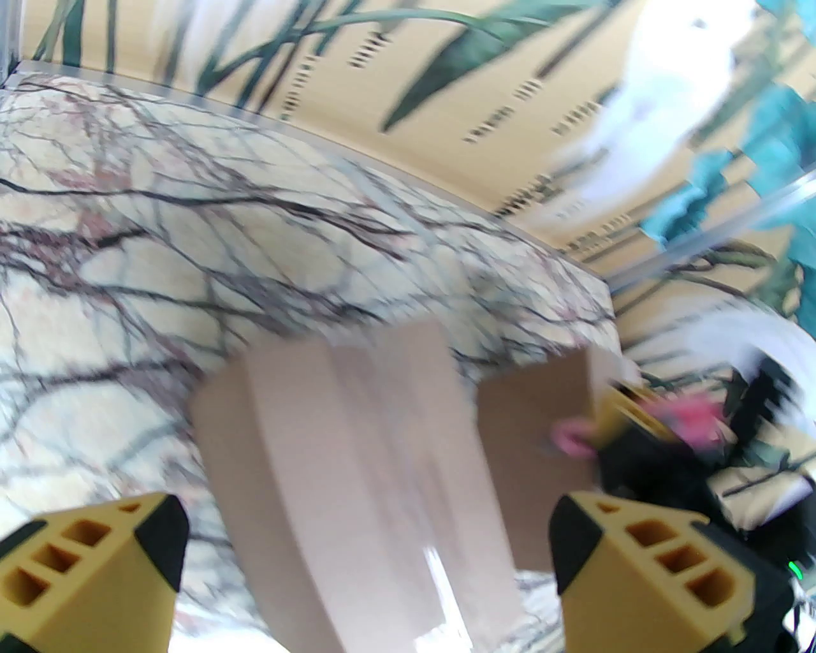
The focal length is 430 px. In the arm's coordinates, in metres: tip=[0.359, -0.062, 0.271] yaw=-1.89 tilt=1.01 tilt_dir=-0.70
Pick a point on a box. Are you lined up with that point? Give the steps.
Box: at (341, 449)
Going straight down, the gripper lands at: (184, 491)
Offset right in the image ≈ 0.048 m
Offset up in the image ≈ 0.026 m
Image right, in the arm's axes = (cos(yaw), sin(yaw)) = (cos(-1.89), sin(-1.89)) = (-0.314, -0.949)
Image up, in the arm's axes = (-sin(yaw), cos(yaw)) = (0.949, -0.314)
Move = offset right × image right + offset up × image up = 0.048 × (-0.314, -0.949) + 0.026 × (0.949, -0.314) = (0.010, -0.054) m
Target = tip + move = (0.359, -0.062) + (0.010, -0.054) = (0.369, -0.116) m
Length of the move = √(0.010² + (-0.054)²) = 0.055 m
Lined up (within 0.02 m)? 0.055 ≥ 0.02, so no
